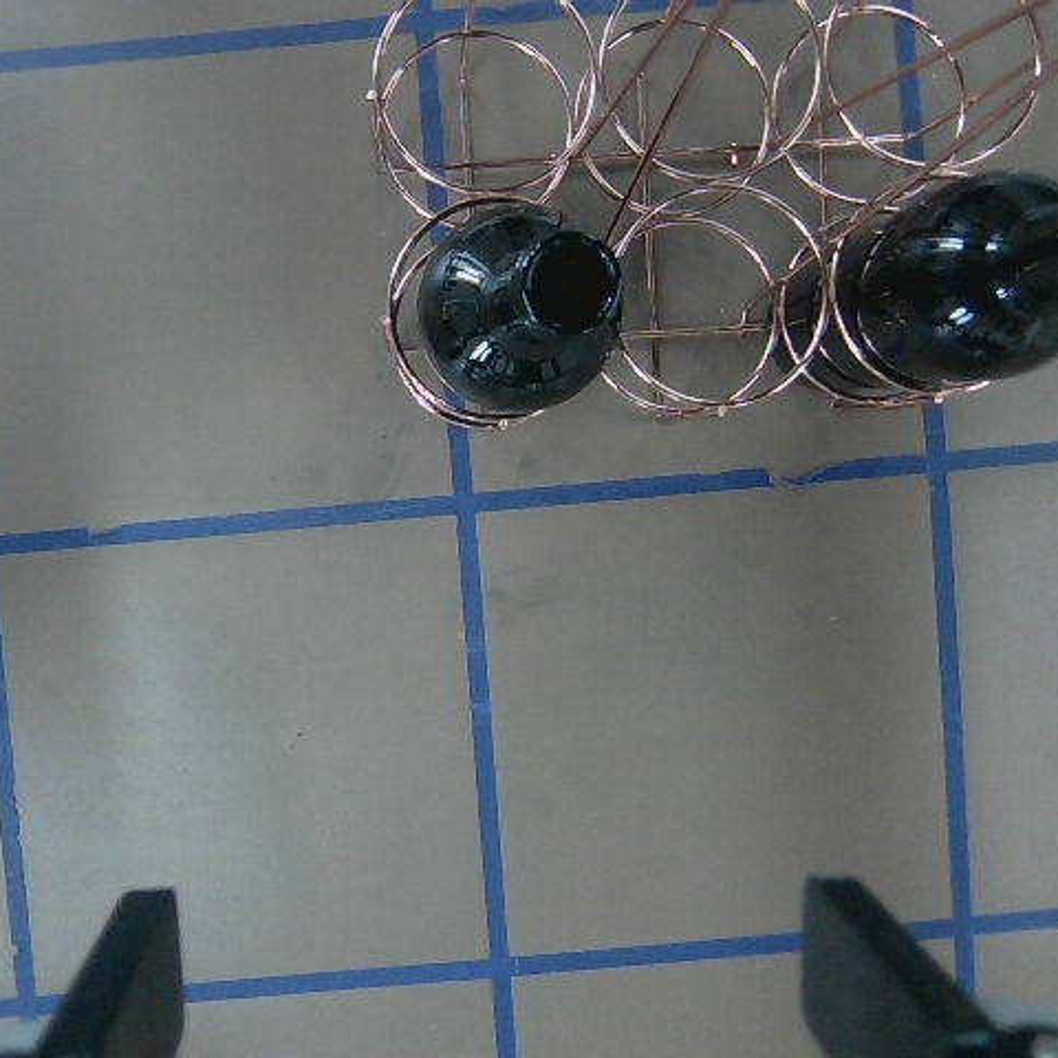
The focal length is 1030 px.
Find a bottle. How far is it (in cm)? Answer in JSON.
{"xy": [519, 287], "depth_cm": 26.1}
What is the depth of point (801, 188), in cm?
50.8
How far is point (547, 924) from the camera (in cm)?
52.7
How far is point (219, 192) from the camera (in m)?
0.510
